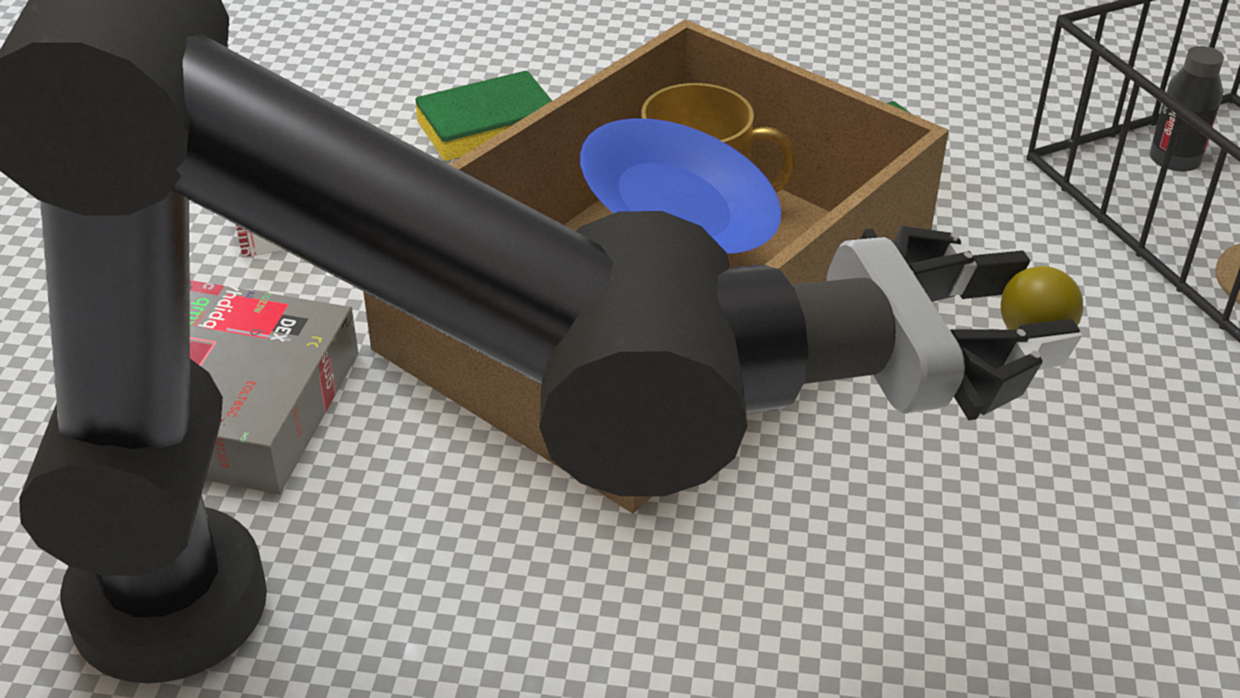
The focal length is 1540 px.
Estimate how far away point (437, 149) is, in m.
1.364
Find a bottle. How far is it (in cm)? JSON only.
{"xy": [1197, 96], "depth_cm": 130.5}
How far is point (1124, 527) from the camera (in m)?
1.041
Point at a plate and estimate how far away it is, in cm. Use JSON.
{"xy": [681, 180], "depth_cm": 117.8}
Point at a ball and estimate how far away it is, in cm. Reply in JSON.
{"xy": [1041, 298], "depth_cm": 79.9}
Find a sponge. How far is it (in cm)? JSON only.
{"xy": [477, 112], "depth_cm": 137.1}
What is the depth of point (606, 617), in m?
0.981
